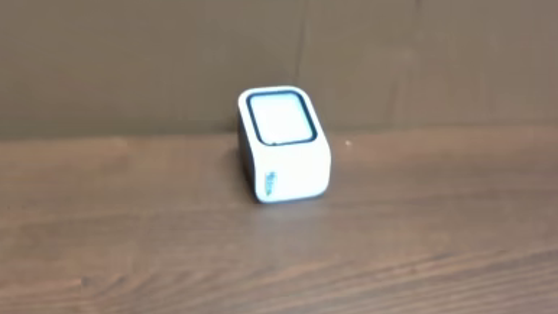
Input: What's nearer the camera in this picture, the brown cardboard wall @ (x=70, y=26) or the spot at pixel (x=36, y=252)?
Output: spot at pixel (x=36, y=252)
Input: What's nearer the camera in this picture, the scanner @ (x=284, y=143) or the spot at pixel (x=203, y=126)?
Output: scanner @ (x=284, y=143)
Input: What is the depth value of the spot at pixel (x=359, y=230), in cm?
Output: 51.8
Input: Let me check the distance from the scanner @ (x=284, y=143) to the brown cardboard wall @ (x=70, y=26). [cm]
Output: 29.8
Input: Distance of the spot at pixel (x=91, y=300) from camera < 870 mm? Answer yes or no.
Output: yes
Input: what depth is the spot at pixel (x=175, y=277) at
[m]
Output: 0.440
